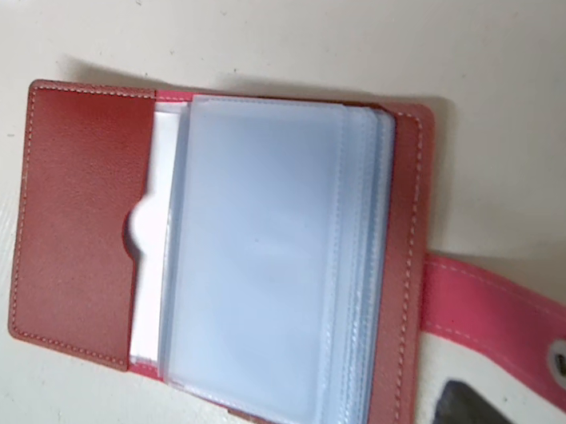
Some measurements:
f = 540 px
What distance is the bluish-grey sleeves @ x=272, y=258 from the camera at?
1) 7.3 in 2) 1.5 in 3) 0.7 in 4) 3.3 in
1
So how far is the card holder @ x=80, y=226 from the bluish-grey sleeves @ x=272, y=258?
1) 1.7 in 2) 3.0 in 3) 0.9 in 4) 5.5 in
2
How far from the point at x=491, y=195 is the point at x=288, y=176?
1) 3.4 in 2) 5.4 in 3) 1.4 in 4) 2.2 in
4
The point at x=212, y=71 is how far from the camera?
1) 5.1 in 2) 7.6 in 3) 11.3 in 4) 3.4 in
2
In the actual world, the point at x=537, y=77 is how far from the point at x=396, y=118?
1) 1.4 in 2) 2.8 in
1
